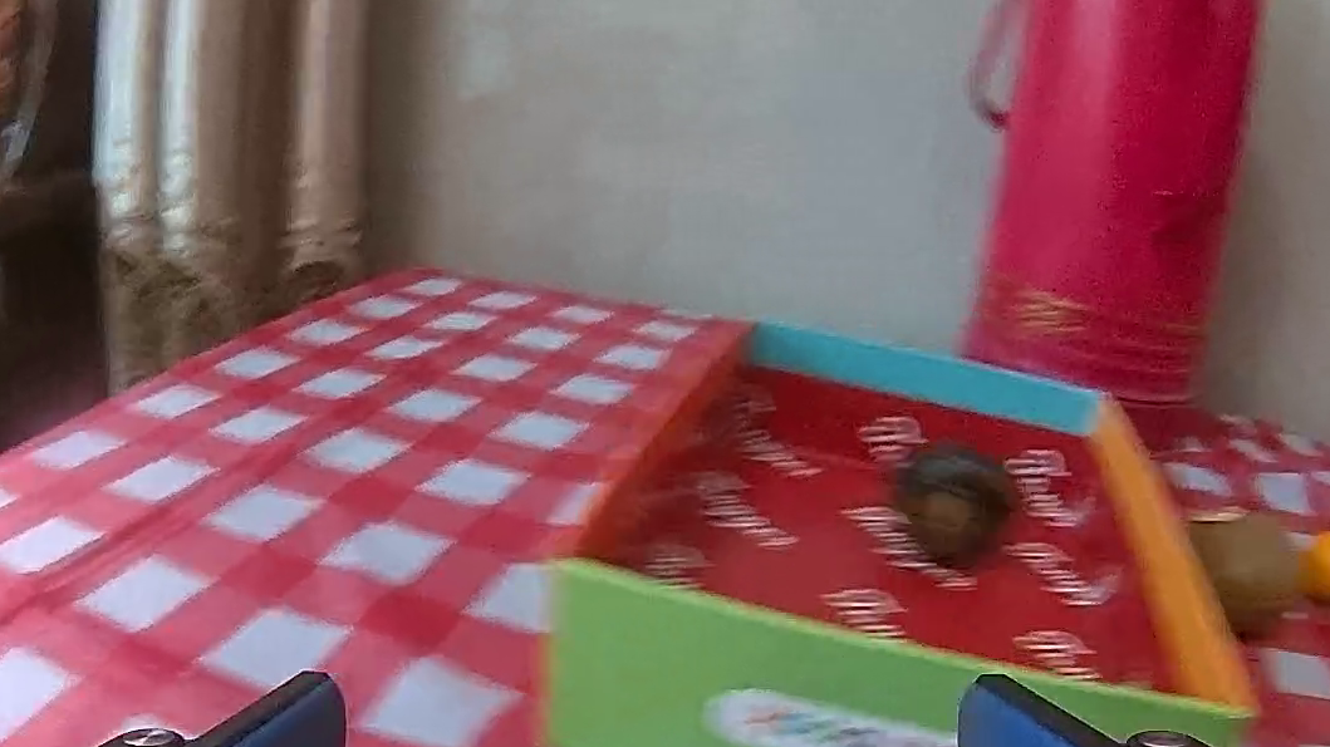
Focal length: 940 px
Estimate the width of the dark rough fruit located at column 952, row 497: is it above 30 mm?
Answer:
yep
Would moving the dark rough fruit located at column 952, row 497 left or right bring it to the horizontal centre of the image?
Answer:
left
